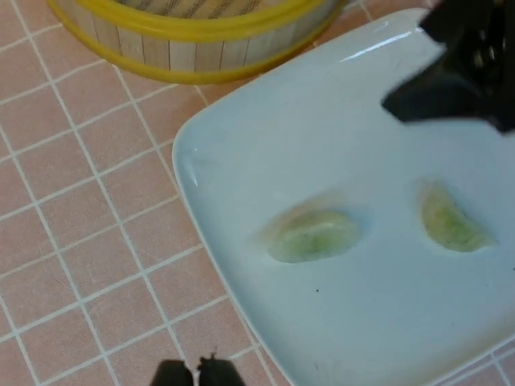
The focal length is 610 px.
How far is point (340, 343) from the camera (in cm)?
41.6
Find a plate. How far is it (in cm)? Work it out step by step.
Position in the image: (373, 318)
Endpoints: (287, 64), (472, 361)
Size in the image = √((472 - 287)² + (361 - 64)²) = 350 px
Physical size ≈ 24.0 cm
Depth = focal length · physical size / size in the image = 610 · 24.0 / 350 = 41.8 cm
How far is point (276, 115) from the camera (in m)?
0.444
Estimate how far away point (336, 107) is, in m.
0.447
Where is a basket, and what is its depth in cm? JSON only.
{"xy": [183, 41], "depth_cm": 39.4}
